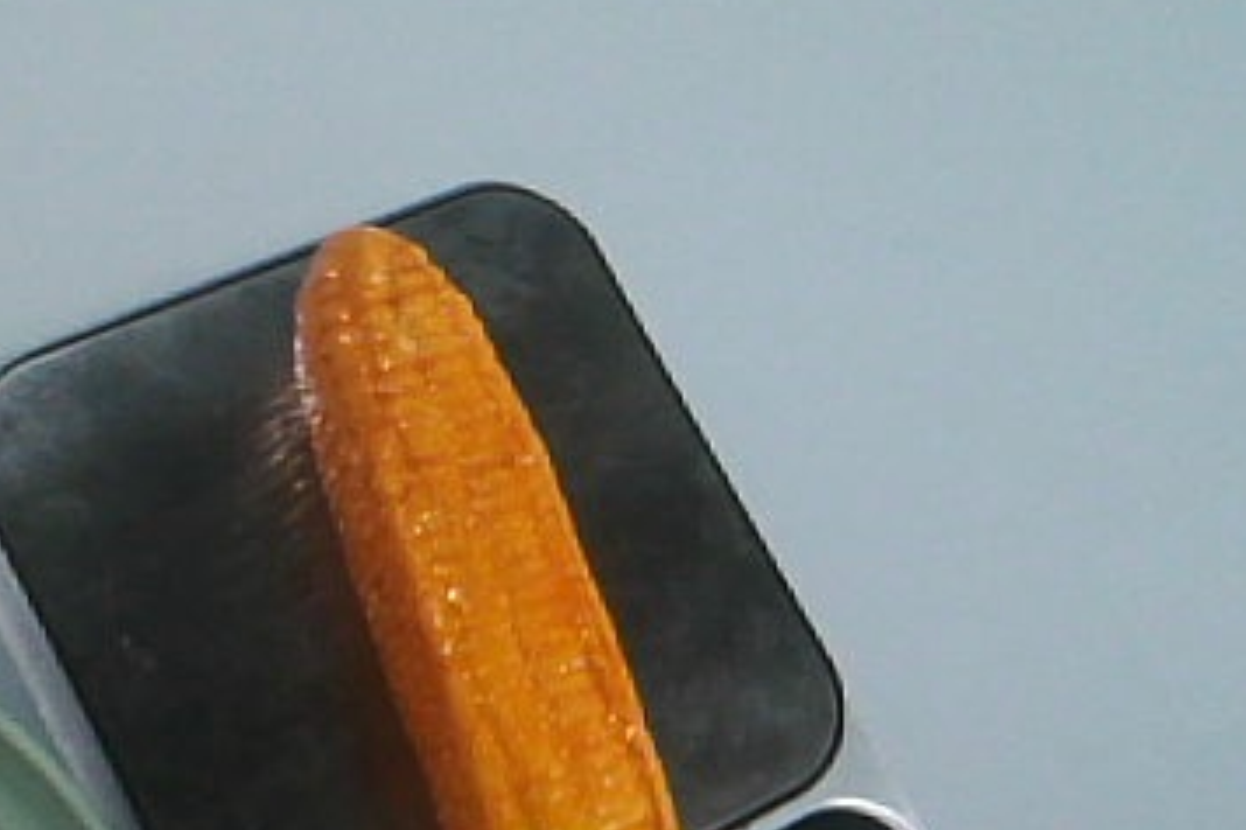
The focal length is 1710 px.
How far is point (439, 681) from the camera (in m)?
0.29
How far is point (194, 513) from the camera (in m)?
0.33
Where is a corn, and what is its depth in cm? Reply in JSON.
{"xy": [481, 600], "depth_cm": 29.4}
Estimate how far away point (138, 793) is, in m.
0.31
